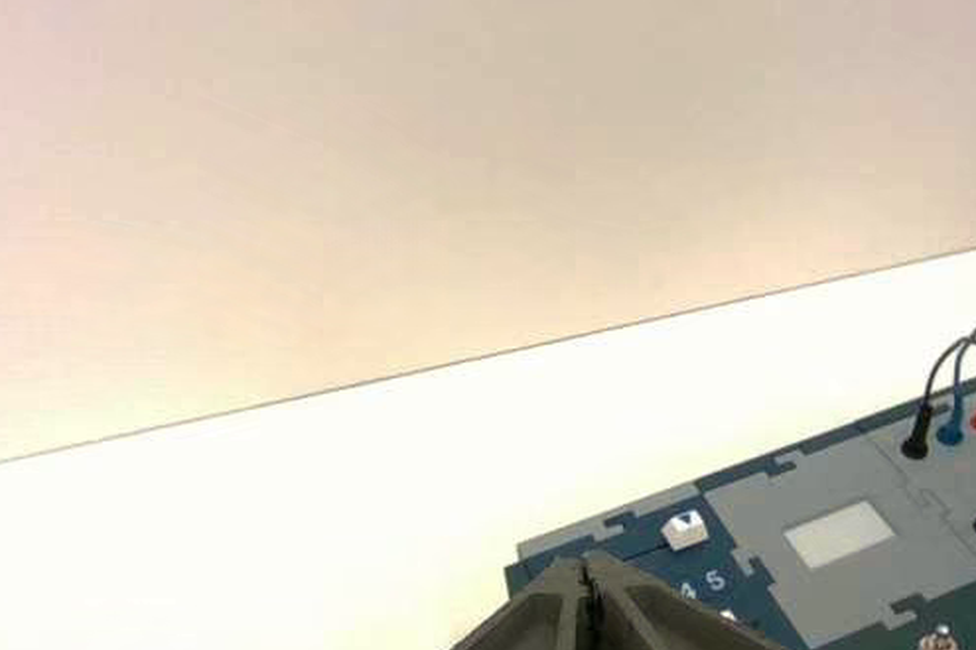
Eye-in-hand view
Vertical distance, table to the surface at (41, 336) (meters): 0.102
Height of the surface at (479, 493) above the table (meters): 0.000
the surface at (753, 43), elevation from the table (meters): 0.204
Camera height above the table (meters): 0.440
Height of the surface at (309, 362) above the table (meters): 0.031
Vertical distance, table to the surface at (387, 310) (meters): 0.062
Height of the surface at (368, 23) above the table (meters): 0.257
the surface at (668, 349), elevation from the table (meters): 0.000
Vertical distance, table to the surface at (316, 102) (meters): 0.219
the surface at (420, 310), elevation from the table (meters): 0.056
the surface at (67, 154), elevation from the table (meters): 0.218
